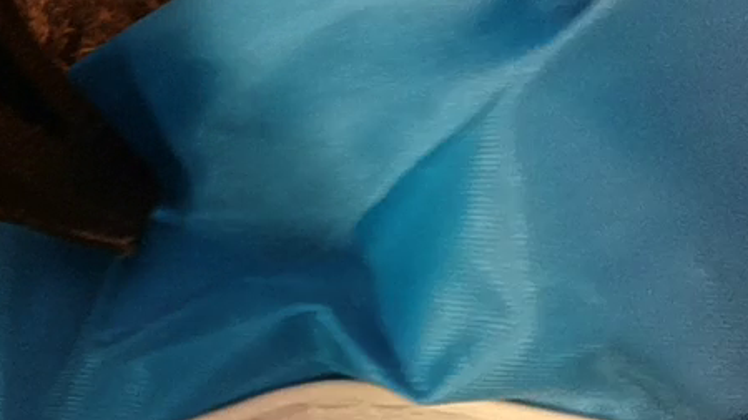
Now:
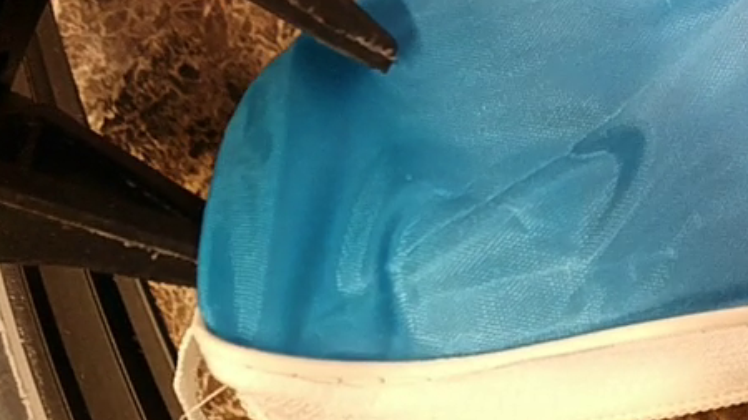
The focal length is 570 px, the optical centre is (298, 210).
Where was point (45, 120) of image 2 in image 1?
moved
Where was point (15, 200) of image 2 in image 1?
moved
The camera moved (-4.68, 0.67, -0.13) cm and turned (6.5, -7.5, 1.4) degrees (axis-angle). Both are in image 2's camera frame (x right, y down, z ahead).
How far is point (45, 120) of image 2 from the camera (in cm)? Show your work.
Match in image 1: it moved, so can't triangulate
Estimated depth ≈ 11.4 cm
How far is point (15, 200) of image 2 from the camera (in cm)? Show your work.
Match in image 1: it moved, so can't triangulate
Estimated depth ≈ 7.7 cm
